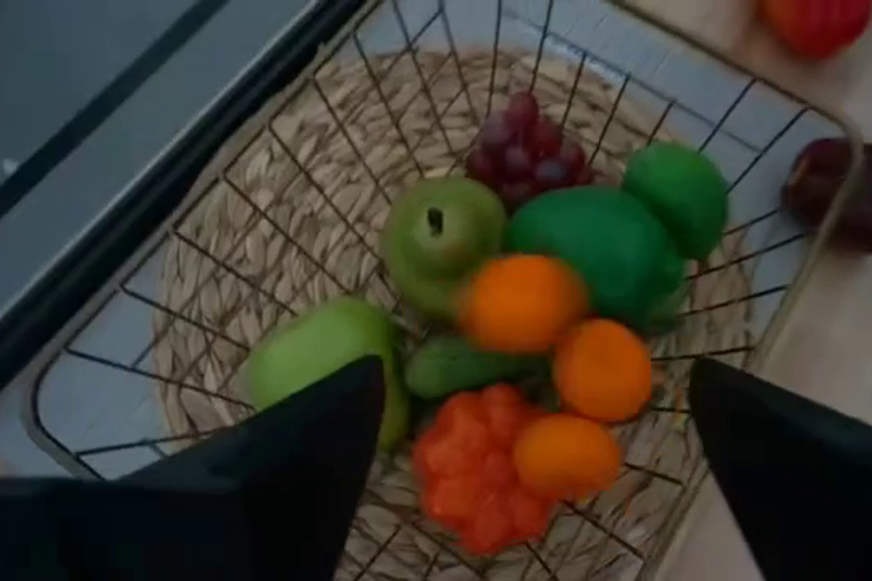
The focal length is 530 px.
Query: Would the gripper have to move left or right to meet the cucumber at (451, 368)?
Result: Left
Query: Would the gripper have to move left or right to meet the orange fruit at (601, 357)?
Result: Right
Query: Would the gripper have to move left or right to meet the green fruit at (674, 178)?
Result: Right
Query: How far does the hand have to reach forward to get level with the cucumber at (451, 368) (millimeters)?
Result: ~138 millimeters
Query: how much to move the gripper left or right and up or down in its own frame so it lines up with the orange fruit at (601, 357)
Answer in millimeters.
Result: Right: 30 millimeters / down: 39 millimeters
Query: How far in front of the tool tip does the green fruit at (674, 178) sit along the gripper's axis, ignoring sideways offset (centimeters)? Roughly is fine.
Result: ~16 centimeters
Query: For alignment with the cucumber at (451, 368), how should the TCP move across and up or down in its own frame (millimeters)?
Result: Left: 35 millimeters / down: 69 millimeters
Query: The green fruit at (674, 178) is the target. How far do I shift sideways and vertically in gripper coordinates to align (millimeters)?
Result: Right: 74 millimeters / up: 22 millimeters
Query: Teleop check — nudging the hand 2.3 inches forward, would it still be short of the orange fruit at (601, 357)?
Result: Yes
